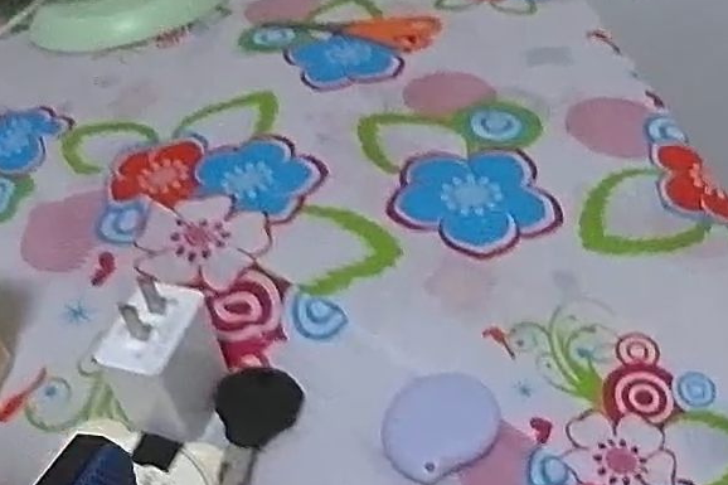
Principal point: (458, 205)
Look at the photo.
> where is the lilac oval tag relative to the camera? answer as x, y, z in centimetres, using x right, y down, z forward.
(-0.4, 6.9, 25.9)
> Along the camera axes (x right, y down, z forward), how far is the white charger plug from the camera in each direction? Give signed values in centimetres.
(-9.5, 4.3, 23.7)
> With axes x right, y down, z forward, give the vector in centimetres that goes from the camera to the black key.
(-7.0, 6.6, 26.8)
